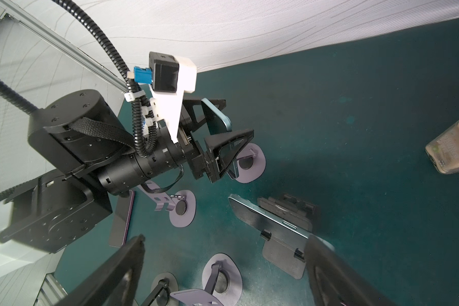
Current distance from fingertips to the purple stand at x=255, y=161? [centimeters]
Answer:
Approximately 29.3 cm.
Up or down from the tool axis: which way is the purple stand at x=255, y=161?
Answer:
Down.
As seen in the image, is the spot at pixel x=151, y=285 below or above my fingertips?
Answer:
Below.
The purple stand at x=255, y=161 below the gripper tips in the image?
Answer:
No.
